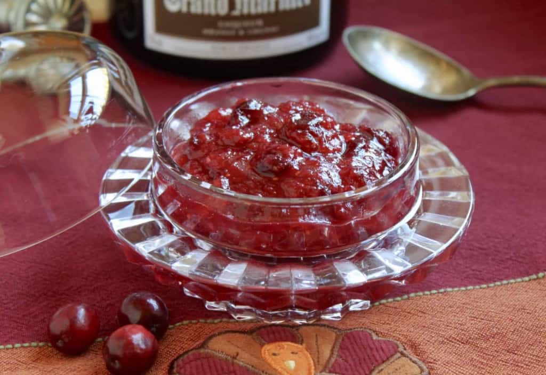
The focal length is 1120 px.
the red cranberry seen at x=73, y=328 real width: 1.8 cm
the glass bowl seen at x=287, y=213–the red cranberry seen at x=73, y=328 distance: 8.0 cm
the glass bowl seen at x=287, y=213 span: 9.2 cm
